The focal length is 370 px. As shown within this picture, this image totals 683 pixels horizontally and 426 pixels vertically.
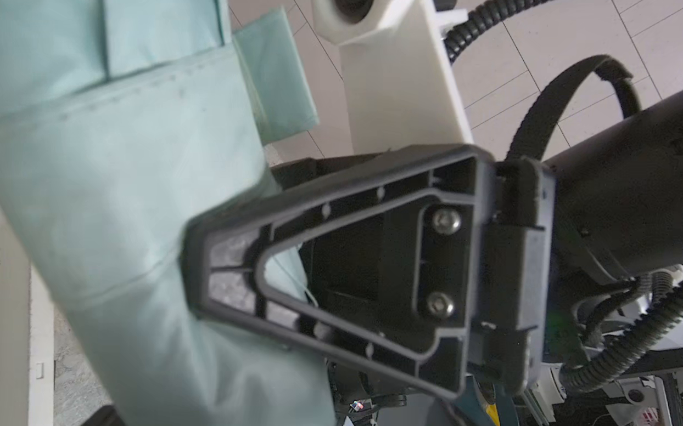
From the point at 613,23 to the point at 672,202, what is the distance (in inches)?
22.28

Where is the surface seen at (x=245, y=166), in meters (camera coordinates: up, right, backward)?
(0.009, -0.021, -0.076)

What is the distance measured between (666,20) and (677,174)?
0.58 metres

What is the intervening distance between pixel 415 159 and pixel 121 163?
0.07 meters

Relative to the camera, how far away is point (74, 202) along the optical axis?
54mm

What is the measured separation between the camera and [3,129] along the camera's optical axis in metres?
0.05

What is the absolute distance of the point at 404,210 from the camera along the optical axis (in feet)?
0.34

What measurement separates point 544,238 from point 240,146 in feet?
0.31

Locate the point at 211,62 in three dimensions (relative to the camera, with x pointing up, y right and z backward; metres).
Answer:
(0.027, -0.026, -0.068)

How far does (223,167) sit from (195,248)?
0.02 meters

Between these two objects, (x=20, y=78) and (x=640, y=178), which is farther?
(x=640, y=178)

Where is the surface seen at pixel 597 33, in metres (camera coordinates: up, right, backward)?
(0.247, 0.365, -0.608)

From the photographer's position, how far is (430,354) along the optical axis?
95mm

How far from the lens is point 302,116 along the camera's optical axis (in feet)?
0.35

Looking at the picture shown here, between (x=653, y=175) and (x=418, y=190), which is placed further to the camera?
(x=653, y=175)

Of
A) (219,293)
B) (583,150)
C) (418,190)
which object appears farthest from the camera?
(583,150)

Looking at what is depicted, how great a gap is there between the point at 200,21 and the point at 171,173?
27mm

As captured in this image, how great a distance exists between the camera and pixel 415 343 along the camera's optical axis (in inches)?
3.82

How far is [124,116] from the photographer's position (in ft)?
0.18

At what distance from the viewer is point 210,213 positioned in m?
0.07

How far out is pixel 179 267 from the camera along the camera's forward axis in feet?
0.21

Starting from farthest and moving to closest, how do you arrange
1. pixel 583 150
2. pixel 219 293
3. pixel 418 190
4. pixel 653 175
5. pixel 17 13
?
pixel 583 150 > pixel 653 175 > pixel 418 190 > pixel 219 293 > pixel 17 13

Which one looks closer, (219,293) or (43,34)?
(43,34)
